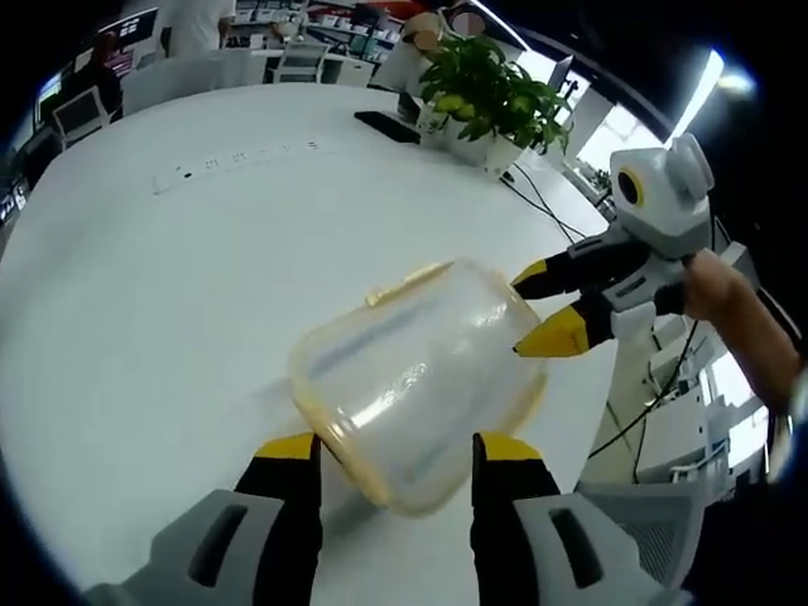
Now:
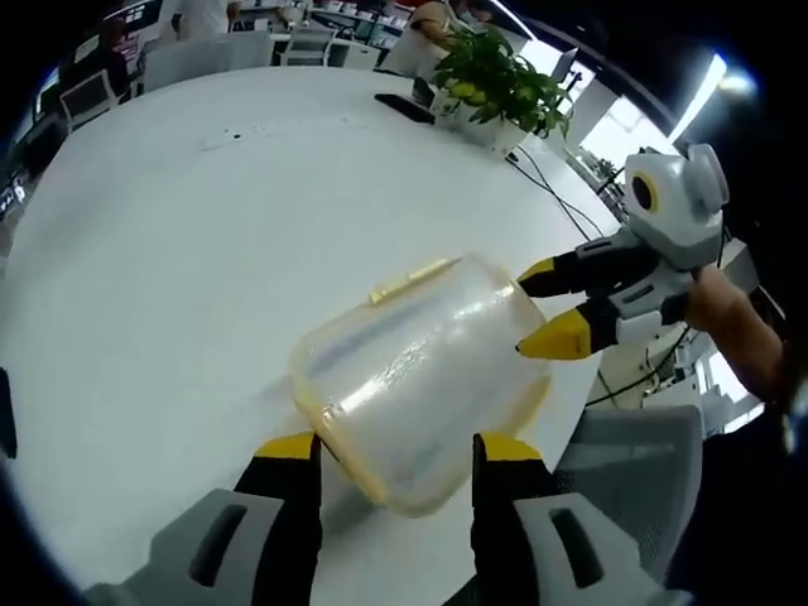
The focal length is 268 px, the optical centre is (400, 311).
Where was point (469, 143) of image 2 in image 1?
[459, 163]
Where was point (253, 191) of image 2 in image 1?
[191, 249]
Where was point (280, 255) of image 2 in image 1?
[211, 338]
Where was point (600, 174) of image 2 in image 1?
[598, 186]
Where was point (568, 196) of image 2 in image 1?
[567, 215]
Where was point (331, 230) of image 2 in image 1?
[271, 300]
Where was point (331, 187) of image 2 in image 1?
[279, 238]
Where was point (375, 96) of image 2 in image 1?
[355, 114]
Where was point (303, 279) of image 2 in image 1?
[235, 371]
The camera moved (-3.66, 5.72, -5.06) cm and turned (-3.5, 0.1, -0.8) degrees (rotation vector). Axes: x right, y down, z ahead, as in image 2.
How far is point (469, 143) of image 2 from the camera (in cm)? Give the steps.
Match in image 1: (459, 163)
Lens distortion: too large to triangulate
Depth by eye ≈ 56.1 cm
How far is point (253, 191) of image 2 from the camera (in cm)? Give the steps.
Match in image 1: (191, 249)
Lens distortion: too large to triangulate
Depth by eye ≈ 23.7 cm
